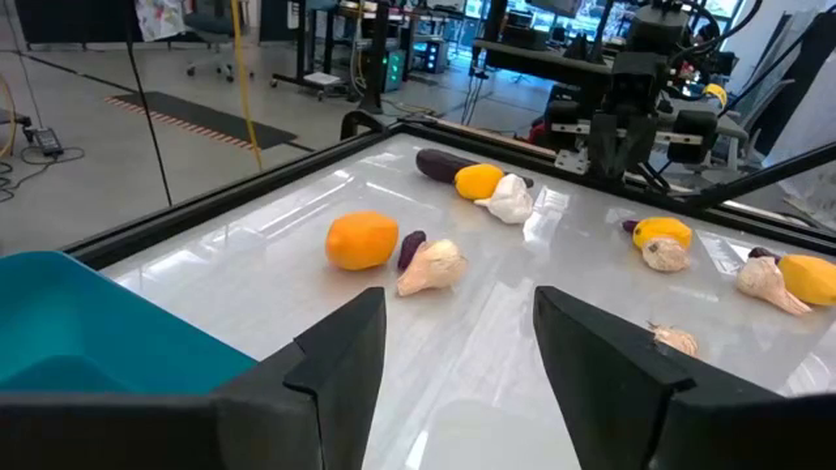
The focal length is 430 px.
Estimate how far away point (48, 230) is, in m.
1.74
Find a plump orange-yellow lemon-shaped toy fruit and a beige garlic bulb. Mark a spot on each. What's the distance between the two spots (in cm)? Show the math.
Plump orange-yellow lemon-shaped toy fruit: pixel (361, 240), depth ≈ 35.7 cm
Beige garlic bulb: pixel (666, 259), depth ≈ 46.8 cm
Offset across the image ≈ 32.5 cm
Depth offset = 46.8 − 35.7 = 11.1 cm
Distance = √(offset across the image² + depth offset²) = √(32.5² + 11.1²) = 34.3 cm
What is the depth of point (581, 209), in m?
0.60
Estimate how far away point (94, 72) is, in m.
3.77
